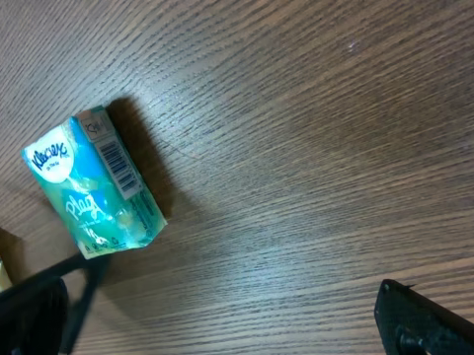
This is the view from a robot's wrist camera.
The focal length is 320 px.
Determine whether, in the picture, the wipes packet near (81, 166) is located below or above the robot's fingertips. Above.
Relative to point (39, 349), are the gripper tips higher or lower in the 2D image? Higher.
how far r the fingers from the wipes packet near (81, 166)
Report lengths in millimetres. 98 mm.
